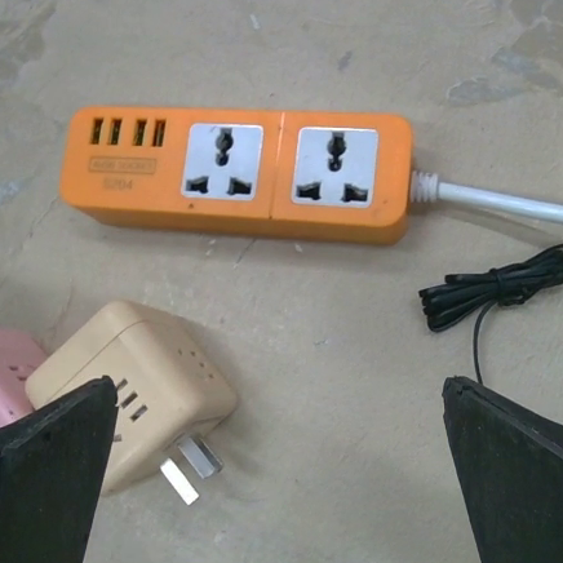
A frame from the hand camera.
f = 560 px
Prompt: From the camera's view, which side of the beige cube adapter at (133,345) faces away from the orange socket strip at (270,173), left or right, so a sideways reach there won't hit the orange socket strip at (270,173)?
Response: left

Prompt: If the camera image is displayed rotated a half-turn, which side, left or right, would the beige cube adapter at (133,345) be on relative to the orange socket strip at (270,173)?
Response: right

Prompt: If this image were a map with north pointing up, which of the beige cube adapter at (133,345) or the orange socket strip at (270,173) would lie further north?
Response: the orange socket strip

